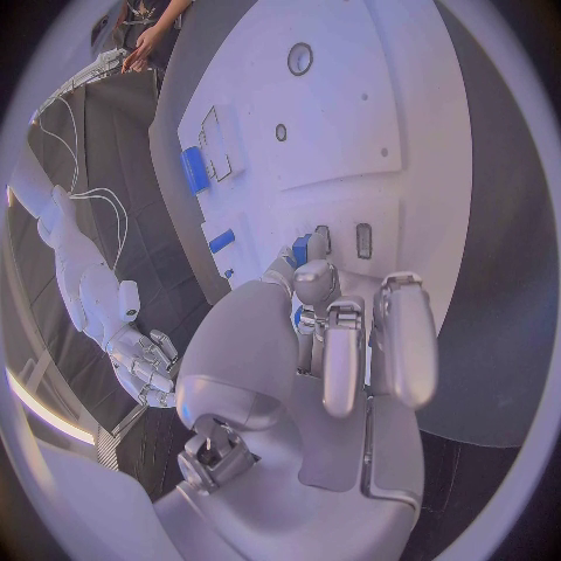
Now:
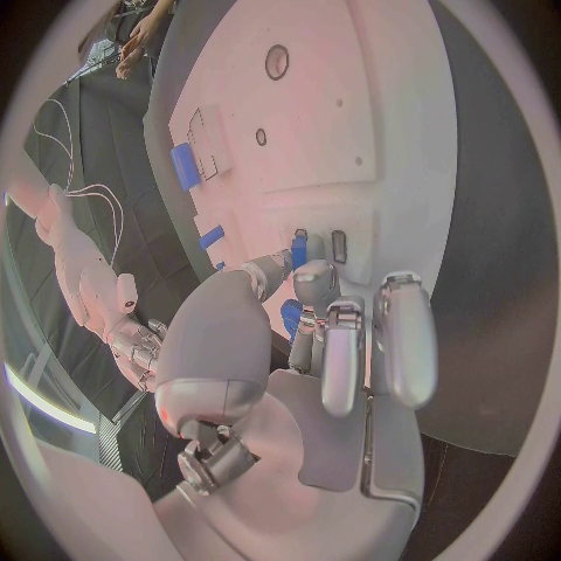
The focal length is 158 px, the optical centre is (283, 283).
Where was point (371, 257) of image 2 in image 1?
[396, 250]
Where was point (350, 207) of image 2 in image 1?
[375, 199]
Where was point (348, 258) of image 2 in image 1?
[373, 253]
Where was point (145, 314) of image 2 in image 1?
[146, 327]
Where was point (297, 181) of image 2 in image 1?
[320, 175]
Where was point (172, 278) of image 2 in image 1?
[175, 291]
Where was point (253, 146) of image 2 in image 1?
[271, 143]
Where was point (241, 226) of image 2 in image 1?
[254, 229]
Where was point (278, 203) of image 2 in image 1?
[297, 201]
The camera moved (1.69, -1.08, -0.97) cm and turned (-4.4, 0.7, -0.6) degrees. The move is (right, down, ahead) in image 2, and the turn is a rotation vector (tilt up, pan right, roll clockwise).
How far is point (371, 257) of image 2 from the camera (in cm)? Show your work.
In image 1: (396, 250)
Lens distortion: too large to triangulate
Estimated depth ≈ 10.7 cm
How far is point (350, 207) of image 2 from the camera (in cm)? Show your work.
In image 1: (375, 199)
Lens distortion: too large to triangulate
Estimated depth ≈ 10.1 cm
